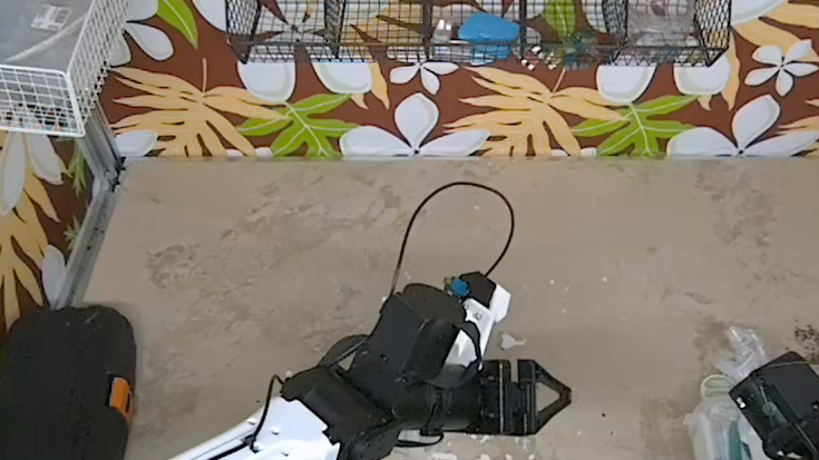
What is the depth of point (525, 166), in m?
1.238
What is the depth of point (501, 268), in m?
0.723
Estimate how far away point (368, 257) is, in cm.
112.1
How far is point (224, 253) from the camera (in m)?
1.128
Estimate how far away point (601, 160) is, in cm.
125.6
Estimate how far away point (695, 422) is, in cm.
84.9
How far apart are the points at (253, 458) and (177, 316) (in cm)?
57.0
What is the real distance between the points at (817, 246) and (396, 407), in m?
0.759
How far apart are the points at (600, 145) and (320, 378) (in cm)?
75.5
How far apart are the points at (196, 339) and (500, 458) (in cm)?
41.6
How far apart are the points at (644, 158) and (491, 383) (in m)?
0.669
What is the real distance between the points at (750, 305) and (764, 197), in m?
0.201
